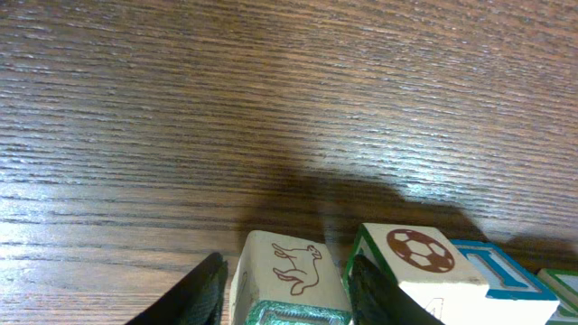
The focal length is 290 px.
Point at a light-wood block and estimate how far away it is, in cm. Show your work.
Location: (291, 268)
Edges: (235, 277), (340, 277)
Size in pixels = 340 - 235 = 105 px
Actual size ~ 3.4 cm
Distance from the camera = focal length * actual size / size in pixels = 290 * 3.4 / 105 = 9.4 cm
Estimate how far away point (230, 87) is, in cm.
8.2
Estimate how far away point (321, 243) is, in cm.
10.7
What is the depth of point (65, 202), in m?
0.088
